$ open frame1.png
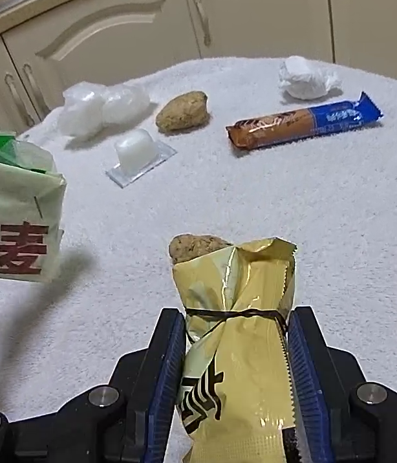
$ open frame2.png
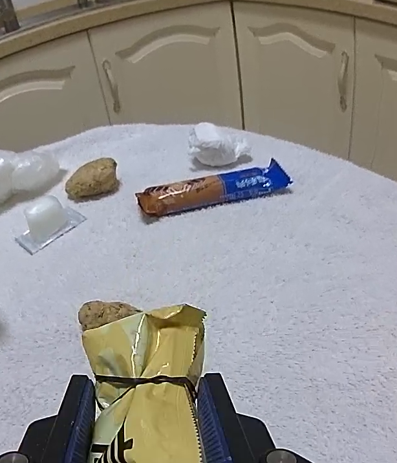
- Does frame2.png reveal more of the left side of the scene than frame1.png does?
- No
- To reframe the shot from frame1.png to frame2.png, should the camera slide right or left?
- Right
